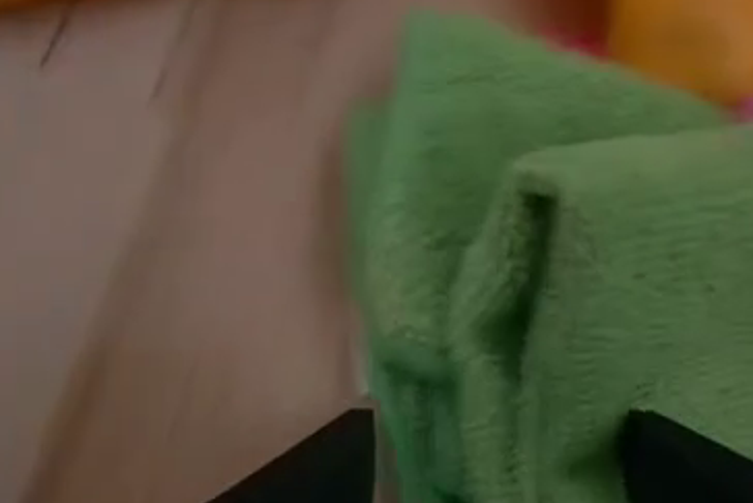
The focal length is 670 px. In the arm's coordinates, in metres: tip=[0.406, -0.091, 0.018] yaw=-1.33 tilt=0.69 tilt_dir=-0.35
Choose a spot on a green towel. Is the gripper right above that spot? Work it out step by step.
Green towel: pixel (623, 249)
Spot straight below the gripper: (513, 447)
Error right in the picture ≈ 0.006 m
Error up in the picture ≈ 0.027 m
Picture right, in the arm's axes = (cos(yaw), sin(yaw)) = (cos(-1.33), sin(-1.33)) = (0.238, -0.971)
Picture up, in the arm's axes = (-sin(yaw), cos(yaw)) = (0.971, 0.238)
Move = error right * picture right + error up * picture up = 0.006 * (0.238, -0.971) + 0.027 * (0.971, 0.238) = (0.028, 0.001) m
Target = tip + move = (0.406, -0.091) + (0.028, 0.001) = (0.434, -0.090) m
Distance to move = sqrt(0.028^2 + 0.001^2) = 0.028 m
Lined up (within 0.02 m)? 0.028 >= 0.02, so no
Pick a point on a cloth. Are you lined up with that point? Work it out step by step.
Cloth: pixel (725, 15)
Spot straight below the gripper: (513, 447)
Error right in the picture ≈ 0.058 m
Error up in the picture ≈ 0.099 m
Picture right, in the arm's axes = (cos(yaw), sin(yaw)) = (cos(-1.33), sin(-1.33)) = (0.238, -0.971)
Picture up, in the arm's axes = (-sin(yaw), cos(yaw)) = (0.971, 0.238)
Move = error right * picture right + error up * picture up = 0.058 * (0.238, -0.971) + 0.099 * (0.971, 0.238) = (0.110, -0.033) m
Target = tip + move = (0.406, -0.091) + (0.110, -0.033) = (0.516, -0.124) m
Distance to move = sqrt(0.110^2 + (-0.033)^2) = 0.115 m
Lined up (within 0.02 m)? 0.115 >= 0.02, so no
